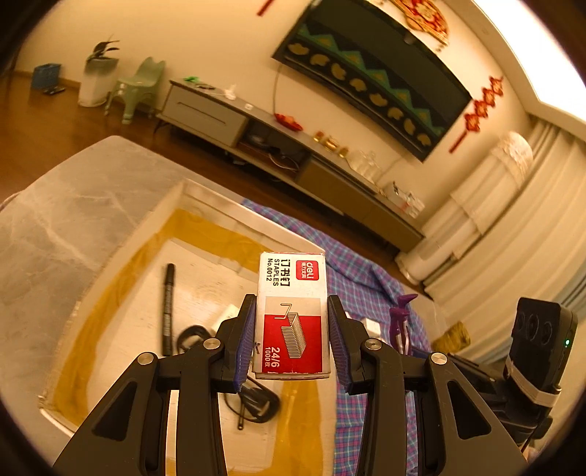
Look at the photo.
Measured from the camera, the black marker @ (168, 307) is 249 mm away.
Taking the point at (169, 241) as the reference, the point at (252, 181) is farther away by 1251 mm.
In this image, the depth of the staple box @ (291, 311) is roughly 112 mm.
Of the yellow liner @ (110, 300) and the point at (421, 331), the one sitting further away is the point at (421, 331).
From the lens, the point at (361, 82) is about 1221 mm away.
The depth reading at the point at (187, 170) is 485 mm.
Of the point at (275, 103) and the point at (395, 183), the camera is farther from the point at (395, 183).
